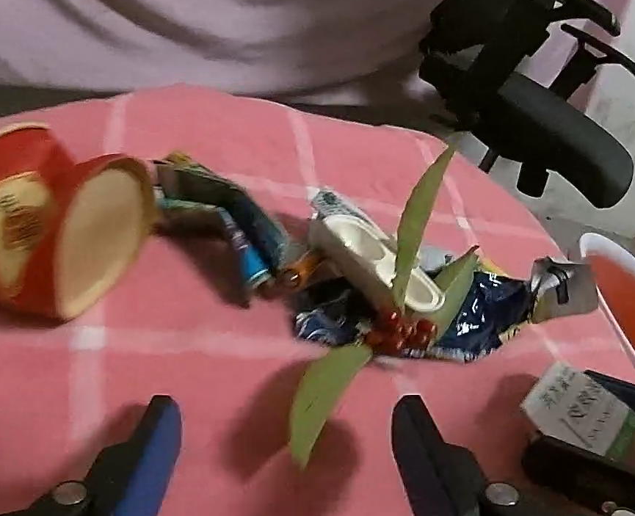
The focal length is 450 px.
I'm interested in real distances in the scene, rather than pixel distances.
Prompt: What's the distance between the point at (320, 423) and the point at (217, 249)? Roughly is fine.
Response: 9 cm

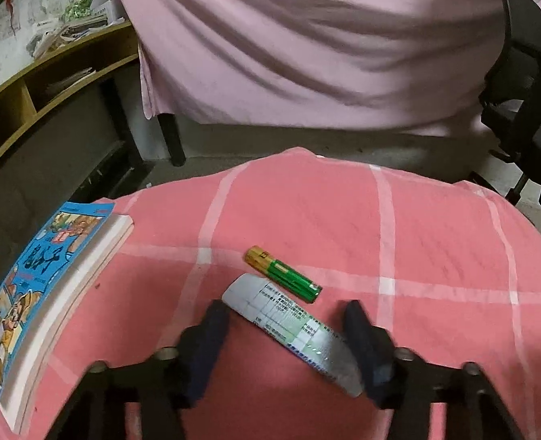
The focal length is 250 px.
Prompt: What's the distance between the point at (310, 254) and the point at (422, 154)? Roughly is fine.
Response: 99 cm

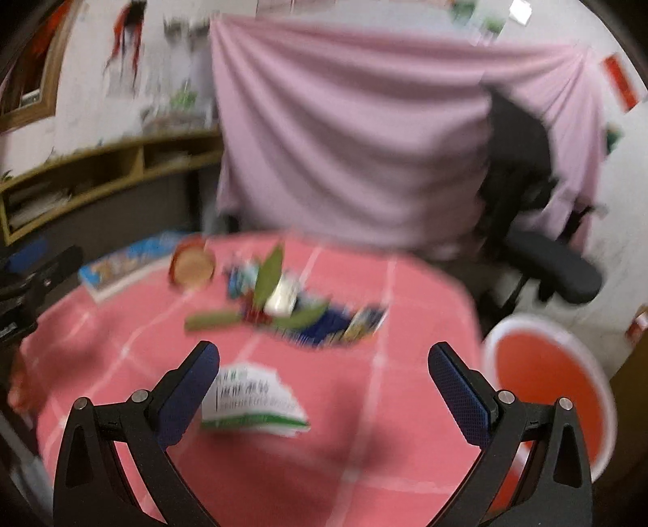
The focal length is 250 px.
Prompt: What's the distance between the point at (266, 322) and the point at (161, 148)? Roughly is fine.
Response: 98 cm

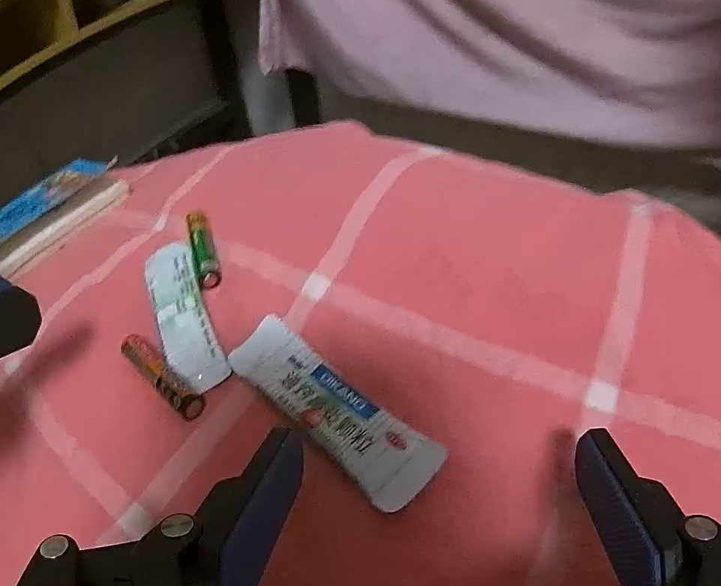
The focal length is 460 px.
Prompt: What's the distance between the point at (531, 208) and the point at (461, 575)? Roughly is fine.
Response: 14 cm

